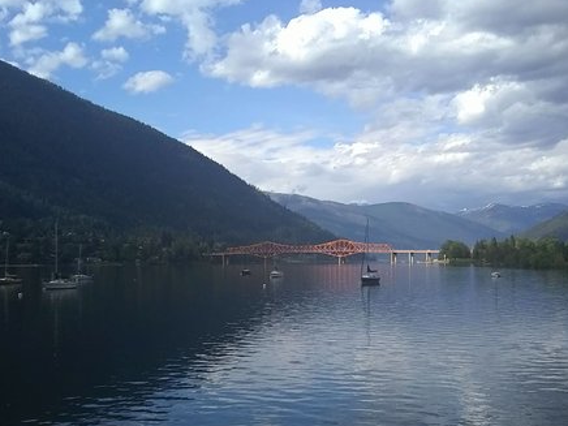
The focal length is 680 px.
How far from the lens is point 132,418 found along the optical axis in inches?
1330

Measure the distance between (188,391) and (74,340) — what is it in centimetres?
2625

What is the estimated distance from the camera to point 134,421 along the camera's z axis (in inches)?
1310

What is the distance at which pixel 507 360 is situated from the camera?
2055 inches

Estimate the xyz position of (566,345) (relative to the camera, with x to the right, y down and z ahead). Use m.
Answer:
(25.16, 11.87, 59.92)

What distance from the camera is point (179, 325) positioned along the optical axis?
75.4 metres

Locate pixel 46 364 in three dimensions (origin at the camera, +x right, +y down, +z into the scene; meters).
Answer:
(-17.58, 11.20, 50.06)

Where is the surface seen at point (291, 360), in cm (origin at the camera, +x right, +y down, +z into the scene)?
(56, 1139, 5209)

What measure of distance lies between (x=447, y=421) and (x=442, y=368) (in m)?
15.1

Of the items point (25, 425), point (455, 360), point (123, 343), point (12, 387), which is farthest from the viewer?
point (123, 343)

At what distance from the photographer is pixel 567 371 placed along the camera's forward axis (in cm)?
4731

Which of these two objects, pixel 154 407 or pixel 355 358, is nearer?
pixel 154 407

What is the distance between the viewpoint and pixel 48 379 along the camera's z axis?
144 ft

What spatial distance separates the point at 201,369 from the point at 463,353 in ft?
71.8

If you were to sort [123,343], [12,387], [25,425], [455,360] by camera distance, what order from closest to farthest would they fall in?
[25,425]
[12,387]
[455,360]
[123,343]

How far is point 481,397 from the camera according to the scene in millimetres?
38823

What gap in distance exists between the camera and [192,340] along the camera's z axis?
62748mm

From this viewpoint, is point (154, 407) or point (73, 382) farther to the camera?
point (73, 382)

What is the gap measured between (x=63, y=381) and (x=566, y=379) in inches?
1296

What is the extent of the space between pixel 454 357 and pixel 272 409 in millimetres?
22176

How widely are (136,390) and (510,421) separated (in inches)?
850

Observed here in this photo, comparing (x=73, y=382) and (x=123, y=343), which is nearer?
(x=73, y=382)

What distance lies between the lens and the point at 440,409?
35.9m
